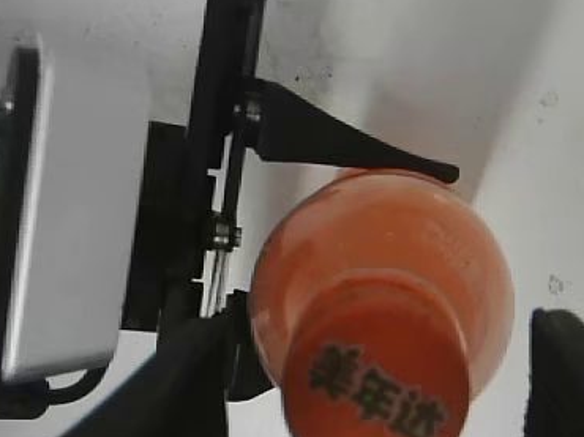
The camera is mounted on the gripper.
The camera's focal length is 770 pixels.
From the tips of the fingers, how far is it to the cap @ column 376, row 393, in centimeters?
1.4 centimeters
